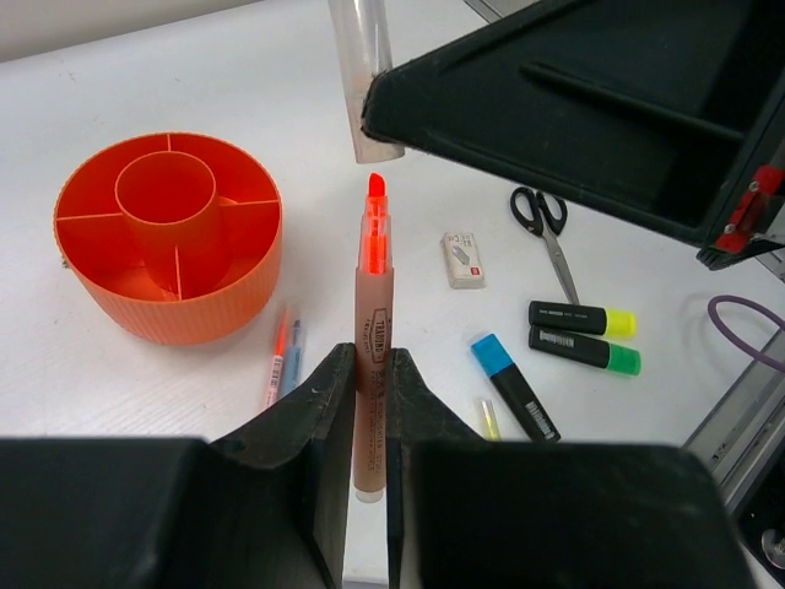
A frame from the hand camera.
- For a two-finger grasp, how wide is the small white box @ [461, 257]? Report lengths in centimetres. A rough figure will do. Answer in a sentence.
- The real width of the small white box @ [461, 257] is roughly 3cm.
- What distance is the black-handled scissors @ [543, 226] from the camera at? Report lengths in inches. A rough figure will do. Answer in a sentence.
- The range from the camera to the black-handled scissors @ [543, 226] is 20in.
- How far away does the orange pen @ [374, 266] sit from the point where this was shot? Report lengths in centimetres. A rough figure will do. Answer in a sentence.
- The z-distance from the camera to the orange pen @ [374, 266] is 13cm.
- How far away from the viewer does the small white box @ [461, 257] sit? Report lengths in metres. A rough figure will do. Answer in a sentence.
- In camera coordinates, the small white box @ [461, 257] has a depth of 0.46m.
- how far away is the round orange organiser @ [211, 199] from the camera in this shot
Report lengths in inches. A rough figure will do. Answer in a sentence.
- The distance from the camera to the round orange organiser @ [211, 199] is 12in.
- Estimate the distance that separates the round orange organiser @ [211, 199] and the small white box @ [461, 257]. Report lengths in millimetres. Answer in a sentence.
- Going straight from the round orange organiser @ [211, 199] to the small white box @ [461, 257] covers 239mm.
